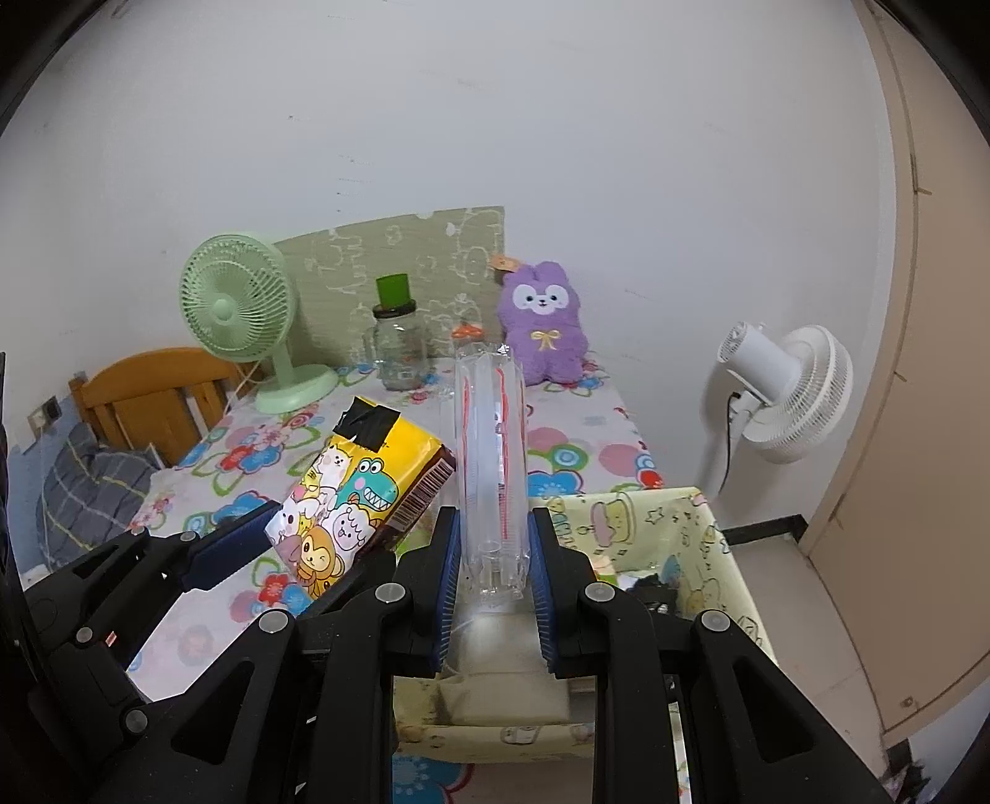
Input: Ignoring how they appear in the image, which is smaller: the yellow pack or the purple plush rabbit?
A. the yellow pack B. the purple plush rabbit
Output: A
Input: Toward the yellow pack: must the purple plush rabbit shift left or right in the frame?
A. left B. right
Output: A
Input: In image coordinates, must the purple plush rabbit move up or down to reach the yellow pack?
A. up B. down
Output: B
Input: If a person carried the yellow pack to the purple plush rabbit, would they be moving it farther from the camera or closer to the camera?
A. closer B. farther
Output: B
